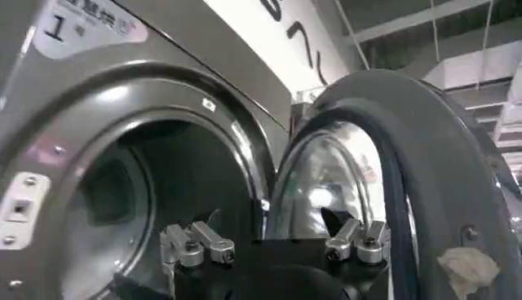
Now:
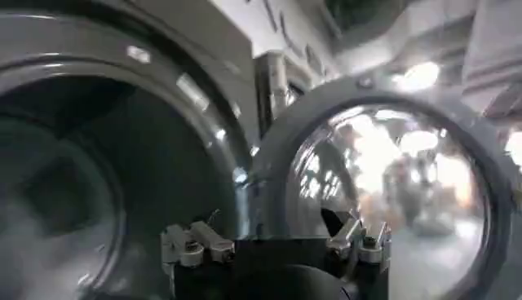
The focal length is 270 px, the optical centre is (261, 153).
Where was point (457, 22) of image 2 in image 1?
[493, 81]
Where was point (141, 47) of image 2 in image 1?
[210, 99]
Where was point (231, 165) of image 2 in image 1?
[259, 195]
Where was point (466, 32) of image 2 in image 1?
[504, 92]
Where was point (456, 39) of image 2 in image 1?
[494, 97]
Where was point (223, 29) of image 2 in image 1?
[271, 84]
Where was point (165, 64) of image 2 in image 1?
[224, 112]
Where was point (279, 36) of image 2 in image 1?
[314, 71]
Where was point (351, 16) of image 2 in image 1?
[385, 60]
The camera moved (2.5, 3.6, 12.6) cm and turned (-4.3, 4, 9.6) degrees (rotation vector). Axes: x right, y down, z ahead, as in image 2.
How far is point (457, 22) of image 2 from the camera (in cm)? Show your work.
Match in image 1: (493, 81)
Lens distortion: small
Without the rotation = (493, 81) rotated by (4.3, -4, -9.6) degrees = (452, 28)
Parallax in y = 28 - 22 = 6 px, too small to triangulate
Estimated depth ~ 515.8 cm
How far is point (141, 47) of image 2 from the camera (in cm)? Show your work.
Match in image 1: (210, 99)
Lens distortion: small
Without the rotation = (210, 99) rotated by (4.3, -4, -9.6) degrees = (179, 88)
Parallax in y = 88 - 47 = 41 px
Pixels from centre = 88 - 153 = -65 px
Depth = (focal length * move down - pixels from centre * move ahead) / parallax = (270 * 3.6 - (-65) * 12.6) / 41 = (972 - (-819)) / 41 = 1791 / 41 = 43.7 cm
